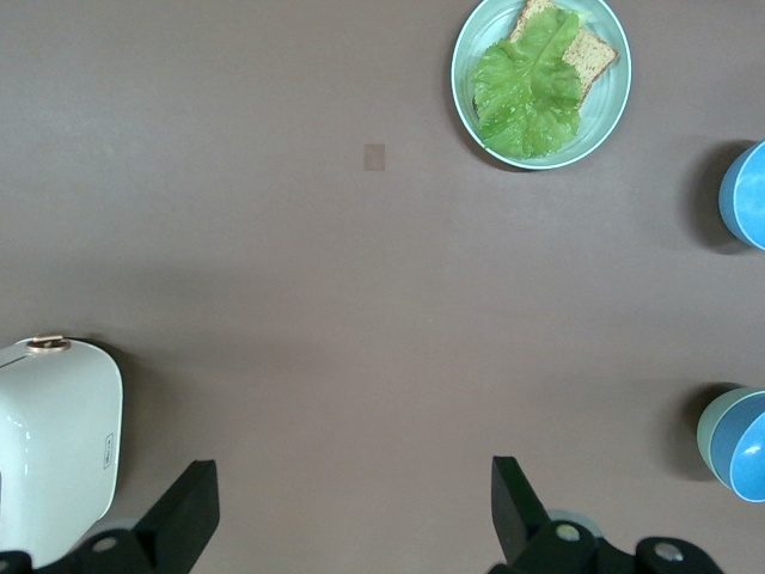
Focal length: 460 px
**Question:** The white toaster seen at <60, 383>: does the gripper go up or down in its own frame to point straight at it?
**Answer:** down

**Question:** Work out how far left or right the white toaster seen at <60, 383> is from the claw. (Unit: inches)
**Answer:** 12.3 in left

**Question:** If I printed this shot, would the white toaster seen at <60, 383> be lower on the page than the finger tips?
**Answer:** no

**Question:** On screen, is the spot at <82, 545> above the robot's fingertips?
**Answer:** no

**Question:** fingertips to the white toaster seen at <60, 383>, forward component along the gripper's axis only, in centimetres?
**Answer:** about 28.5 cm

